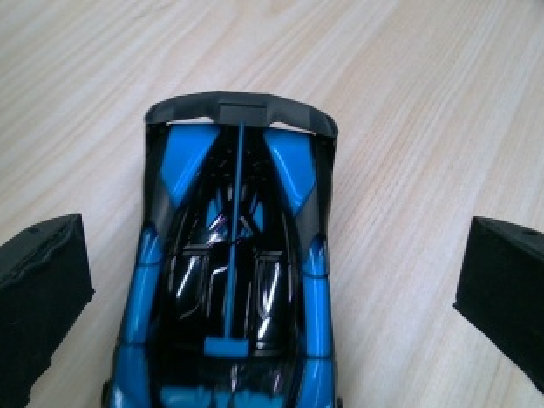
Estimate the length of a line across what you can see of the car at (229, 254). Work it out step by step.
Actual span ≈ 5.6 cm
Endpoints: (136, 254), (328, 254)
Apparent span = 328 - 136 = 192 px
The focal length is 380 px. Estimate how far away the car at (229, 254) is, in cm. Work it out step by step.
Depth = focal length * actual span / apparent span = 380 * 5.6 / 192 = 11.1 cm
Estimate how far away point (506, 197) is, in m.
0.166
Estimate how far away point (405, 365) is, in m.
0.134
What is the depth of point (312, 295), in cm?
10.8
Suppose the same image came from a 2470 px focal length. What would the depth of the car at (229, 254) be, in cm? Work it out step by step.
Depth = focal length * actual span / apparent span = 2470 * 5.6 / 192 = 72.0 cm
